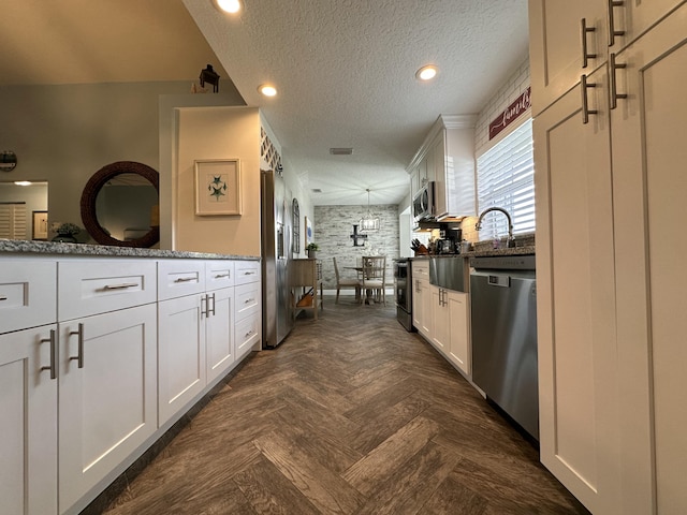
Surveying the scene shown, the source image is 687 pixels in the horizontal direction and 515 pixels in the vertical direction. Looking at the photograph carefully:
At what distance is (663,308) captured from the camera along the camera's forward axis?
572mm

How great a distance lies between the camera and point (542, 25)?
941mm

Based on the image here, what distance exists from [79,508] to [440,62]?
121 inches

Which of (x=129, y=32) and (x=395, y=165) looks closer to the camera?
(x=129, y=32)

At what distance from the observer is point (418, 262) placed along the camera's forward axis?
9.56ft

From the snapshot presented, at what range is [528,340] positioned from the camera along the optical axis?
3.74 feet

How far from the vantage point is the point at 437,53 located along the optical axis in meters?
2.01

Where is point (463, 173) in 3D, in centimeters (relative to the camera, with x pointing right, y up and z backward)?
(133, 94, -299)

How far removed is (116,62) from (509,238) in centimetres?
444

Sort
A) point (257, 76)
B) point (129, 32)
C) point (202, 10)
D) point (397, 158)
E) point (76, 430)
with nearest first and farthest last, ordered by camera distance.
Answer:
point (76, 430) → point (202, 10) → point (257, 76) → point (129, 32) → point (397, 158)

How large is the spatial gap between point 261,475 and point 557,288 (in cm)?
128

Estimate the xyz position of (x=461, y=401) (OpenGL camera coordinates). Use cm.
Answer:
(70, -86, -159)

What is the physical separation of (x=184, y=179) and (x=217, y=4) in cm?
166

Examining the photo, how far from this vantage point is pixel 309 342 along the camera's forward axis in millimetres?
2826

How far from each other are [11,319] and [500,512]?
4.96ft

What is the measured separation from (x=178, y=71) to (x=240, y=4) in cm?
209

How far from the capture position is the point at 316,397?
1.67 metres

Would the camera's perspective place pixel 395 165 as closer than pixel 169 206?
No

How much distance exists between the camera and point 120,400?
95 cm

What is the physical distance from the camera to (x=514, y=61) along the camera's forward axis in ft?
6.88

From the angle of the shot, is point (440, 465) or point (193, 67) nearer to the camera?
point (440, 465)

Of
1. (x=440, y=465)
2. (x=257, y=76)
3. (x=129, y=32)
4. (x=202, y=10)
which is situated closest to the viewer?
(x=440, y=465)

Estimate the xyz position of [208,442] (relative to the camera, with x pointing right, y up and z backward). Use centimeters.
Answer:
(-63, -86, -125)
